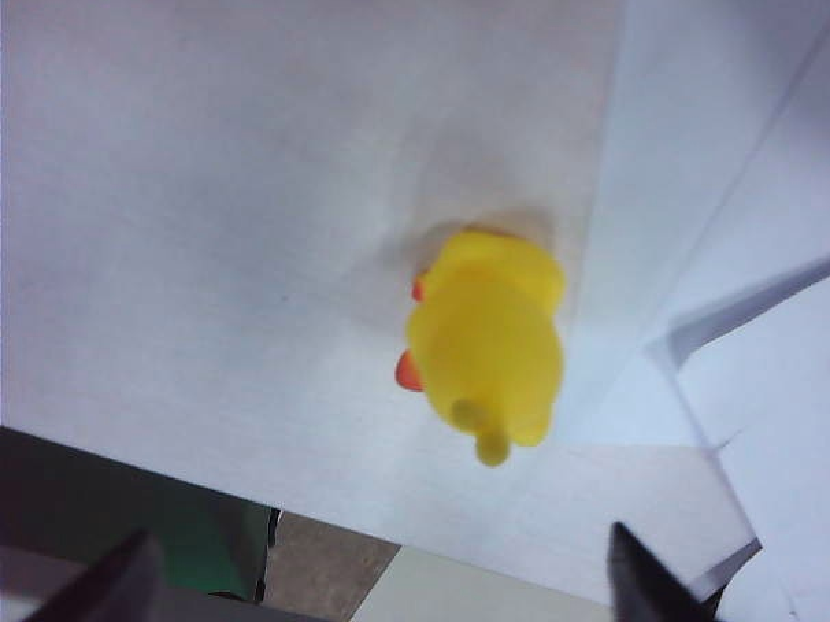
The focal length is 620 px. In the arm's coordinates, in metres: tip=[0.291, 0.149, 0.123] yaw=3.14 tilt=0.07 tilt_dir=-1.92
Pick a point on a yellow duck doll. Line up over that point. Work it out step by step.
Yellow duck doll: pixel (485, 358)
Where the gripper would land: (407, 332)
Offset right in the image ≈ 0.017 m
Offset up in the image ≈ 0.003 m
Image right, in the arm's axes = (cos(yaw), sin(yaw)) = (cos(3.14), sin(3.14)) = (-1.000, 0.002)
Image up, in the arm's axes = (-sin(yaw), cos(yaw)) = (-0.002, -1.000)
Move = offset right · image right + offset up · image up = 0.017 · (-1.000, 0.002) + 0.003 · (-0.002, -1.000) = (-0.017, -0.003) m
Target = tip + move = (0.291, 0.149) + (-0.017, -0.003) = (0.274, 0.146) m
Length of the move = √((-0.017)² + (-0.003)²) = 0.017 m
Lined up before the move (within 0.02 m)? 0.017 < 0.02, so yes
